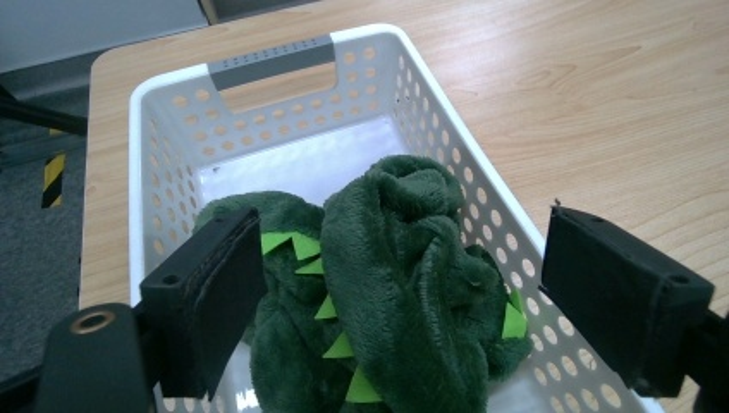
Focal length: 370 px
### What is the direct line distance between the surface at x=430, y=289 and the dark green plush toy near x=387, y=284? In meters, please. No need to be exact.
About 0.02 m.

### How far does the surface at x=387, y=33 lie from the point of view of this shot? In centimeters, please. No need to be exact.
About 24 cm.

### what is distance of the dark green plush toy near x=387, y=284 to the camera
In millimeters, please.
About 123 mm.

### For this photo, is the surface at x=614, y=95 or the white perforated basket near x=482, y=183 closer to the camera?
The white perforated basket near x=482, y=183.

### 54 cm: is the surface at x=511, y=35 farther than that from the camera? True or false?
False.

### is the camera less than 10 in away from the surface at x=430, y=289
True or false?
True.

